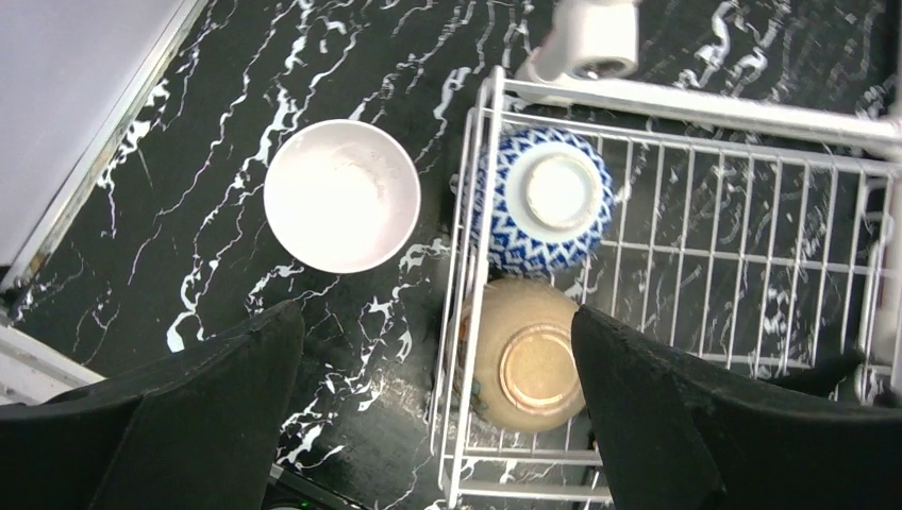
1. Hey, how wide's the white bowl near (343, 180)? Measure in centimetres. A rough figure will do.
About 11 cm, judging by the image.
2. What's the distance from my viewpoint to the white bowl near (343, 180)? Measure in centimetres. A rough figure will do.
Estimated at 37 cm.
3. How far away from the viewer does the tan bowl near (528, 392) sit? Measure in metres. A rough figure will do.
Roughly 0.29 m from the viewpoint.
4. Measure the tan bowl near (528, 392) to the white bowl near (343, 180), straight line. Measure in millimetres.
Just about 212 mm.
